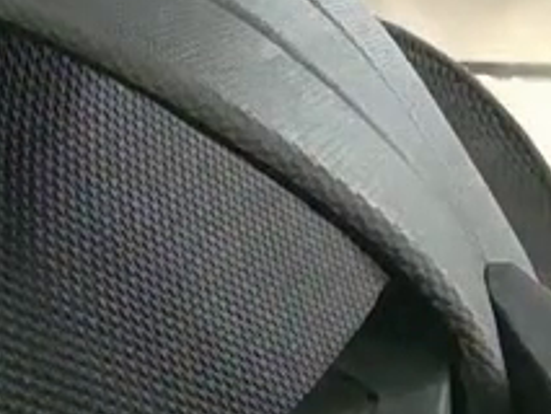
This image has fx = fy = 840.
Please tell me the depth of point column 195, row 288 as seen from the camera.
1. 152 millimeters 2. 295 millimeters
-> 1
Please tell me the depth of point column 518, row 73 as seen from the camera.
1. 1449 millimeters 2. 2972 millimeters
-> 2
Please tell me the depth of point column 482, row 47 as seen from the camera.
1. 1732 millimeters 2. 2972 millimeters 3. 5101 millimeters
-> 2
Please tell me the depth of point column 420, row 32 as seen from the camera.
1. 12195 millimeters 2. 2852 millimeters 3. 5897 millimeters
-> 2
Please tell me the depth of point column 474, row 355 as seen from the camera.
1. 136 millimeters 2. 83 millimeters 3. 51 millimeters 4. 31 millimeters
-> 2
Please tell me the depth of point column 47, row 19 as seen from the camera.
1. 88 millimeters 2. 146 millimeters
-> 1
